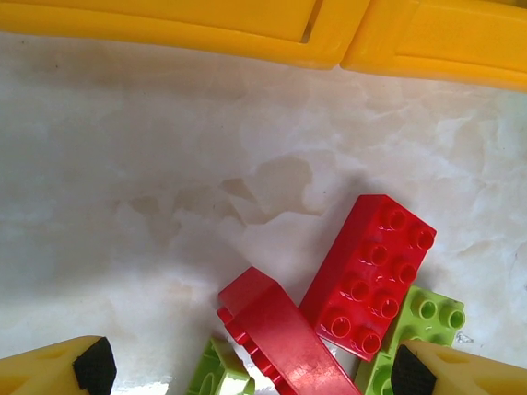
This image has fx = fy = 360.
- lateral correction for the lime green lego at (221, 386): left
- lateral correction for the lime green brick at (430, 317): right
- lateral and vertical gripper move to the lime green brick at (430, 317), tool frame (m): 0.077 to the right; 0.032 down
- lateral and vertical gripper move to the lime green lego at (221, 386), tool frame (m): 0.010 to the left; 0.029 down
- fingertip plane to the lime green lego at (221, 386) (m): 0.015
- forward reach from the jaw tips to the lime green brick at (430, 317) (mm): 52
